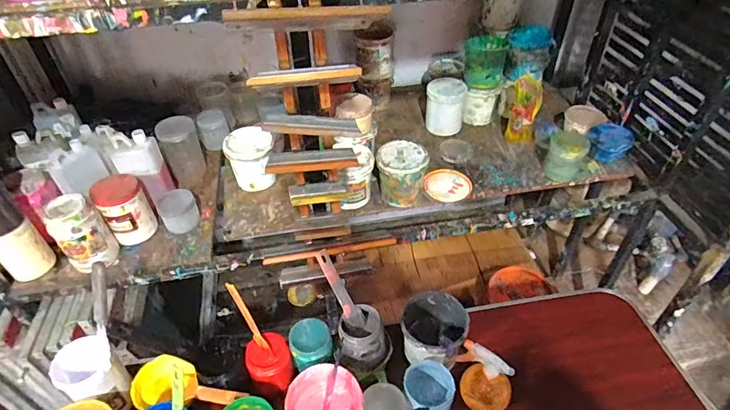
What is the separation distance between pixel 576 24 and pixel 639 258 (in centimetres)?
93.2

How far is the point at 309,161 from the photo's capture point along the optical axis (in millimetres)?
741

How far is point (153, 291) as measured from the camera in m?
1.298

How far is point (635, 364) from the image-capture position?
881 millimetres

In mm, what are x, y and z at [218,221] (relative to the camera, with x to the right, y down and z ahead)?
(-374, 41, 1123)

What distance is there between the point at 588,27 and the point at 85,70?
1664mm

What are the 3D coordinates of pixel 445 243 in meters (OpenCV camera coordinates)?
(0.343, 0.165, 1.869)

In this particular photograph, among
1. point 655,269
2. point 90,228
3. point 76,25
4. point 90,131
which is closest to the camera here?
point 76,25

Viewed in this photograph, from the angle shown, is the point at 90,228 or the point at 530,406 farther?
the point at 90,228

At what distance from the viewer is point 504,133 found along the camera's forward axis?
135.4 cm

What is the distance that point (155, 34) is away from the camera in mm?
1377

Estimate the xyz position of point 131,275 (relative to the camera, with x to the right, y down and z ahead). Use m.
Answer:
(-0.540, 0.164, 1.018)

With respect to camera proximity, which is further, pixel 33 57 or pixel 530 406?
pixel 33 57

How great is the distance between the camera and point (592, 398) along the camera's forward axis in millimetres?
828

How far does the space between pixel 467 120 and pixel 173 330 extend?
114.4 cm

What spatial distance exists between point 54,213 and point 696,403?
132.8 cm

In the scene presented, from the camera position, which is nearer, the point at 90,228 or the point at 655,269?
the point at 90,228

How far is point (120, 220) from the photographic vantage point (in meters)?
1.011

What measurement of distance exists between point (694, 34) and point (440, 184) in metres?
0.674

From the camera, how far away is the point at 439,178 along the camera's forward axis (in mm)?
1201

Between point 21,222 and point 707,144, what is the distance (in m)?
1.548

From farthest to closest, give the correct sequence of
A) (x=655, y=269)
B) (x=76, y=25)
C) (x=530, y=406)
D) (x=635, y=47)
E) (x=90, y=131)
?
(x=655, y=269) → (x=635, y=47) → (x=90, y=131) → (x=530, y=406) → (x=76, y=25)

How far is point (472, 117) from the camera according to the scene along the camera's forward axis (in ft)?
4.582
